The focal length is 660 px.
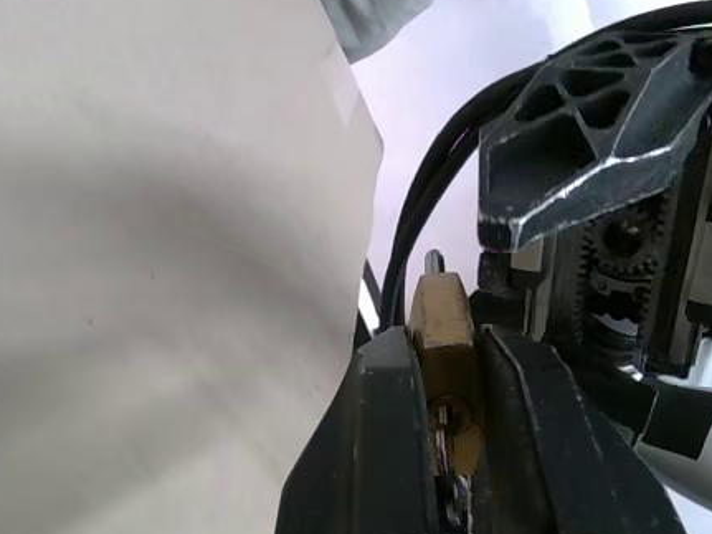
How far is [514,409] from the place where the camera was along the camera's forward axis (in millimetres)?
73

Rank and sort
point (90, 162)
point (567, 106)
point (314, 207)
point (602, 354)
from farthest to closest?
point (314, 207), point (90, 162), point (602, 354), point (567, 106)

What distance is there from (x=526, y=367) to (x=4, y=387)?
4.70 inches

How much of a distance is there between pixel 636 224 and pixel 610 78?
0.039 m

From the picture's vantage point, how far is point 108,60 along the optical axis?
235 millimetres

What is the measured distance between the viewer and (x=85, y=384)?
17.0 centimetres

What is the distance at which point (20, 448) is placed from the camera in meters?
0.144

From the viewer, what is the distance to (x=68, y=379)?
0.543 ft

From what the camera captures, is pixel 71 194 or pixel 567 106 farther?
pixel 71 194

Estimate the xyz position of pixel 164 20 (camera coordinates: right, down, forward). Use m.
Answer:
(-0.080, -0.104, 0.286)

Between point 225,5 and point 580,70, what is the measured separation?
0.955 feet

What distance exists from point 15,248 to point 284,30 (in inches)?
13.37

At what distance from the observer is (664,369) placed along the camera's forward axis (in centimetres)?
15.0

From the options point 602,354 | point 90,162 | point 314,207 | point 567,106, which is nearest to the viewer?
point 567,106

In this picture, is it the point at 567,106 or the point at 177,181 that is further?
the point at 177,181

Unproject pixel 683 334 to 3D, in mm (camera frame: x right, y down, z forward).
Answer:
(74, 15, 142)

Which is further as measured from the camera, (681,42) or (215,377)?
(215,377)

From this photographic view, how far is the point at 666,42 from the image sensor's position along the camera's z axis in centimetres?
12.8

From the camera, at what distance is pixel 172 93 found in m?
0.274

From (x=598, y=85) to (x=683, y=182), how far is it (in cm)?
3.0

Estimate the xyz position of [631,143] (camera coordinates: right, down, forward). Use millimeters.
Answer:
(45, -20, 104)

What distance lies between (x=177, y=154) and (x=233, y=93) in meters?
0.087

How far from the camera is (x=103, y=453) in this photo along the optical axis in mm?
167
